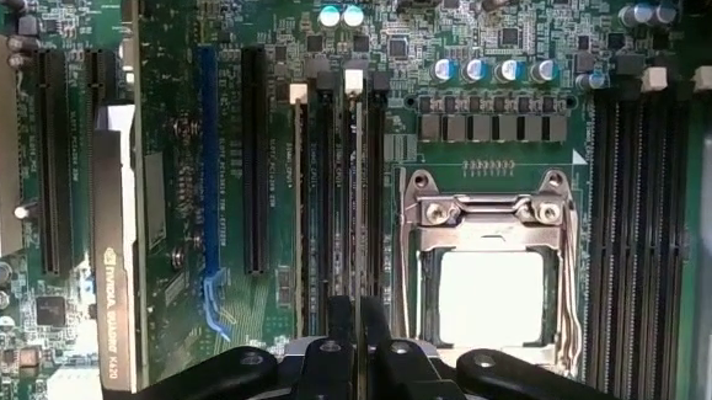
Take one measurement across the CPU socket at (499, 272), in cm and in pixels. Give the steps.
True size ≈ 7.2 cm
Edge pixels: (401, 272), (576, 272)
Size in pixels = 576 − 401 = 175 px
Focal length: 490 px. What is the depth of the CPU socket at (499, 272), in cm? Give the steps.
Distance from the camera = focal length × true size ÷ size in pixels = 490 × 7.2 ÷ 175 = 20.2 cm
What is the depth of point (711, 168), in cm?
19.9
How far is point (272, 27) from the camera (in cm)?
19.5
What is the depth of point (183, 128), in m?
0.163
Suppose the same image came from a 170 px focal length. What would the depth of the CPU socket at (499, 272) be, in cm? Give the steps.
Distance from the camera = focal length × true size ÷ size in pixels = 170 × 7.2 ÷ 175 = 7.0 cm
